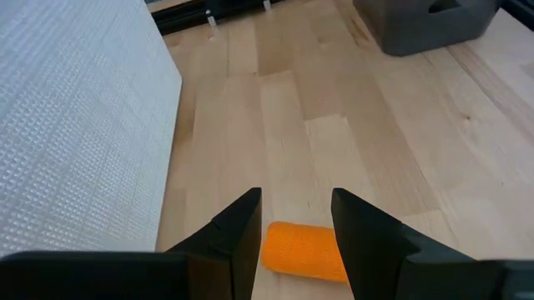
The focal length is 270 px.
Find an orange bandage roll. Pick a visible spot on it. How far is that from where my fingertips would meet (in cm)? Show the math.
Where the fingertips would meet: at (294, 200), depth: about 11.0 cm
Orange bandage roll: at (299, 250), depth: about 20.7 cm
Ahead = object depth - fingertip depth = 20.7 - 11.0 = 9.7 cm
Right of the fingertips: about 1.3 cm
Down from the fingertips: about 5.5 cm
Straight-line distance = sqrt(ahead^2 + right^2 + down^2) = sqrt(9.7^2 + 1.3^2 + 5.5^2) = 11.2 cm
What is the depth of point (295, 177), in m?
0.29
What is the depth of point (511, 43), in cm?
33.9
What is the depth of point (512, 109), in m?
0.28
